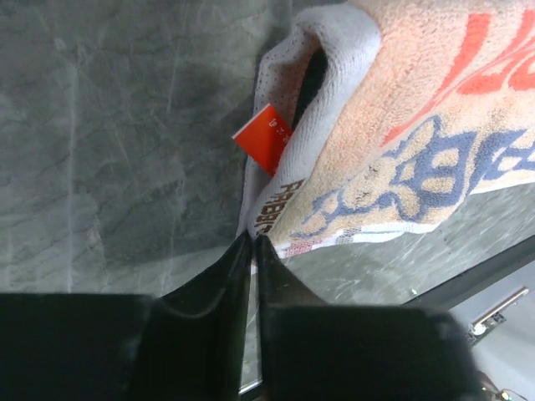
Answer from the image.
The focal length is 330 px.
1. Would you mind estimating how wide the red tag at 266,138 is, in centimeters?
In reality, the red tag at 266,138 is 1.7 cm wide.
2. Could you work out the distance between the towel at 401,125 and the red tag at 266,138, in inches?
The vector from the towel at 401,125 to the red tag at 266,138 has a length of 2.1 in.
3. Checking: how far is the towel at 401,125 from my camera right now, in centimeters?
The camera sees the towel at 401,125 at a depth of 12.3 cm.
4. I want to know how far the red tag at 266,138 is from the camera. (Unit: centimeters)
From where the picture was taken, the red tag at 266,138 is about 11.2 cm away.
